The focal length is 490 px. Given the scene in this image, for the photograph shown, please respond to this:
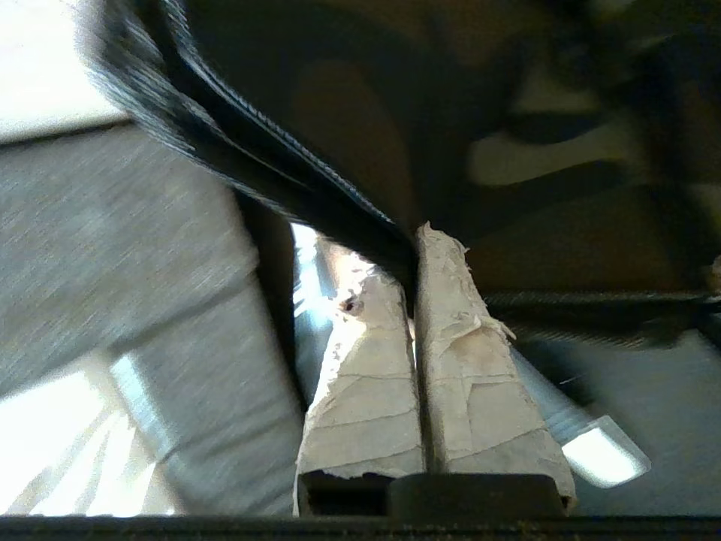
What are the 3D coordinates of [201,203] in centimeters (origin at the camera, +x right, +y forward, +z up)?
(-21.4, 65.5, 9.0)

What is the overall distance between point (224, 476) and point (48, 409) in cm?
26.2

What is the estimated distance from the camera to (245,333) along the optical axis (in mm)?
730

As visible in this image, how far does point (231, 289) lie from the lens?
706 millimetres

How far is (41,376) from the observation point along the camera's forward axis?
1.991 feet

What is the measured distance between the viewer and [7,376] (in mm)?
555

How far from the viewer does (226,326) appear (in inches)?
28.13

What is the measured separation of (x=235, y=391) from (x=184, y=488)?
152 mm

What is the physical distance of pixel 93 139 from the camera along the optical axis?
0.586 metres

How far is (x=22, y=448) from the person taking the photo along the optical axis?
0.601m

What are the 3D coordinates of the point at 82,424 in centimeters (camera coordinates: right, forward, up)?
(-36.5, 63.5, -20.4)

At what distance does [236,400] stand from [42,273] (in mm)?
315

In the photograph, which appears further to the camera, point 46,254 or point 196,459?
point 196,459

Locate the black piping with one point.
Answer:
[330, 203]

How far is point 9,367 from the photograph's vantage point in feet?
1.820

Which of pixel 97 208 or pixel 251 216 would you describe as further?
pixel 251 216

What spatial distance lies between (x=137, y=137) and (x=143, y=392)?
1.113ft
